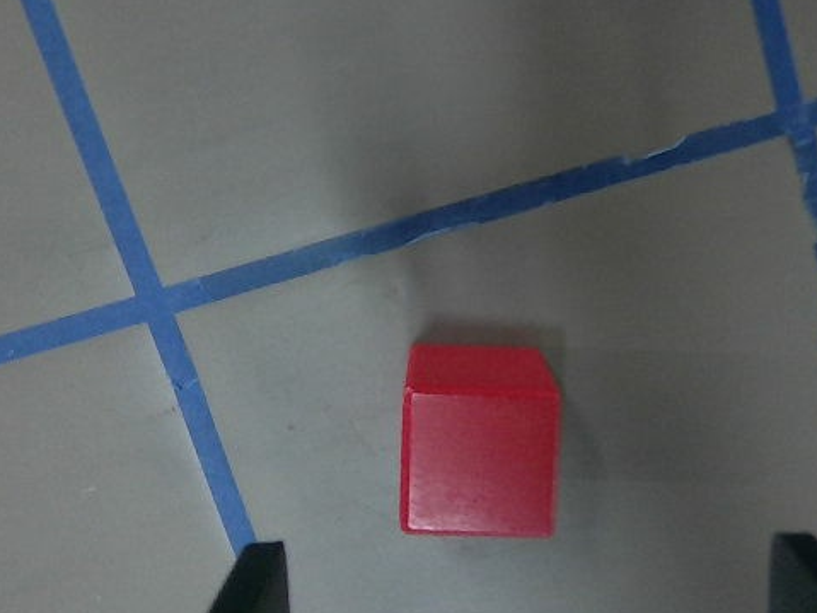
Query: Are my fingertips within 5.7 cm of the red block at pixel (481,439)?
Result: nope
